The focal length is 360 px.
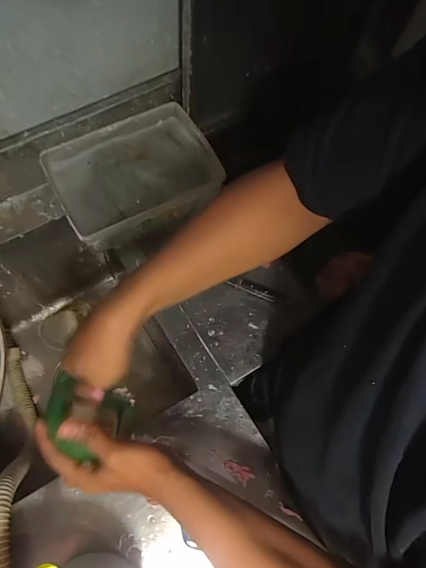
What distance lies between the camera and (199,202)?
2.095 feet

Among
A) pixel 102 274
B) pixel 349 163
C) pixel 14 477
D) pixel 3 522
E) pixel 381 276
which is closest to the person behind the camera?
pixel 381 276

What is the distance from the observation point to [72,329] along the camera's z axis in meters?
0.858

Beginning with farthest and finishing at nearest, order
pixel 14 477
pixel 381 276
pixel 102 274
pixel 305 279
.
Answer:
pixel 102 274
pixel 305 279
pixel 14 477
pixel 381 276

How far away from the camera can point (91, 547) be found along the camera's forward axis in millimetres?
444

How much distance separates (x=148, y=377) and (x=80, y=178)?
0.442m

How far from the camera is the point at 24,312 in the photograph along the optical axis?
2.862 feet

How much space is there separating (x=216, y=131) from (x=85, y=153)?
260mm

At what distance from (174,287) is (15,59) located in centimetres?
42.9

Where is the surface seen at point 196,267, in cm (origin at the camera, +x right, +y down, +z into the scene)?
(-1.8, -1.4, 37.7)

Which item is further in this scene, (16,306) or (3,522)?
(16,306)

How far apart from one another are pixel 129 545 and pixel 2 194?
61.2 cm

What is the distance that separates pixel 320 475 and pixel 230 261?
23.8 centimetres

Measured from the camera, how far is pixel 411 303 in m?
0.241

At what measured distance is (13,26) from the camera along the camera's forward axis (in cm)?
49.4

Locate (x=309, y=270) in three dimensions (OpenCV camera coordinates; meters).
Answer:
(0.172, -0.019, 0.667)

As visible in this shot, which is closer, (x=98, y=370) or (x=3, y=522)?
(x=98, y=370)

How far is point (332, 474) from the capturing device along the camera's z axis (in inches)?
13.06

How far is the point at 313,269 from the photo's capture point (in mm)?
667

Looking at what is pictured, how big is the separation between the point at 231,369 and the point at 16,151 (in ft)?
1.620

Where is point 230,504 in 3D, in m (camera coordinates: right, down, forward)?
(0.017, 0.222, 0.337)

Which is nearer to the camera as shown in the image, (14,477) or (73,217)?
(14,477)

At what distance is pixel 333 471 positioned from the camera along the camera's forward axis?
0.330 meters
